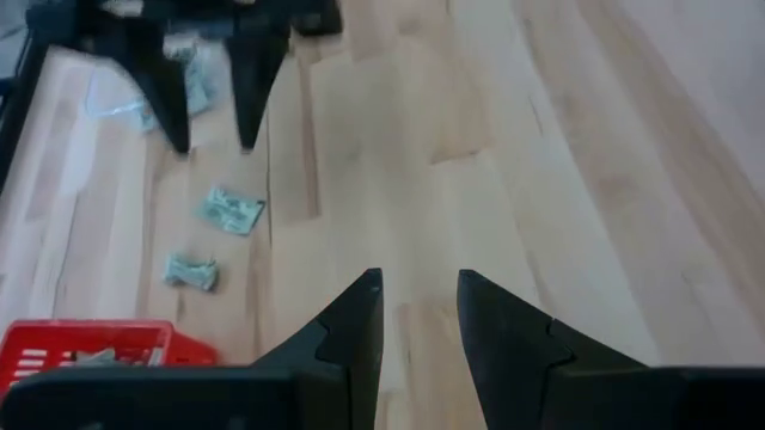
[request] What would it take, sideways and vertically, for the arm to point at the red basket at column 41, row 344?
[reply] It needs 26.3 cm to the left and 12.7 cm down.
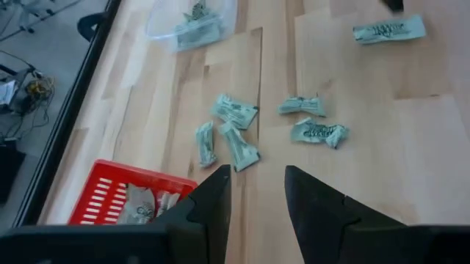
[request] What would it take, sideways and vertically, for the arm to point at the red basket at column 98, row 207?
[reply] It needs 17.1 cm to the left and 11.9 cm down.
